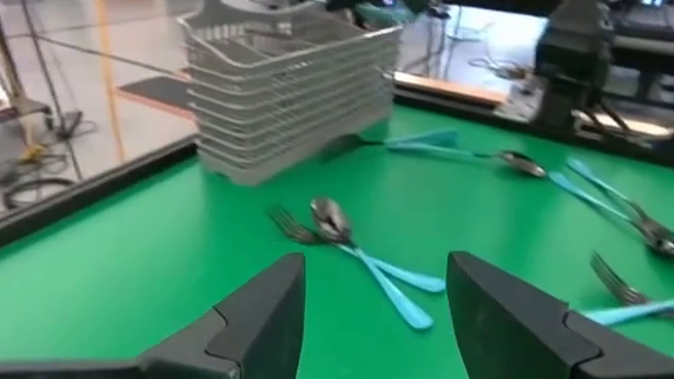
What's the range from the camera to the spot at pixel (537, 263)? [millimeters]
Roughly 393 millimeters.

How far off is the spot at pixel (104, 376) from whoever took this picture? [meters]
That's 0.035 meters.

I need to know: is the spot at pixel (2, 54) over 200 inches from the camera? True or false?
False.

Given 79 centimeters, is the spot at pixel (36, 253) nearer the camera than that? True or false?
True.

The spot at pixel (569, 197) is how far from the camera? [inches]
Roughly 19.4 inches.

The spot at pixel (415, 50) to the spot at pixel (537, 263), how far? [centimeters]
Somewhere around 411.0 centimeters.

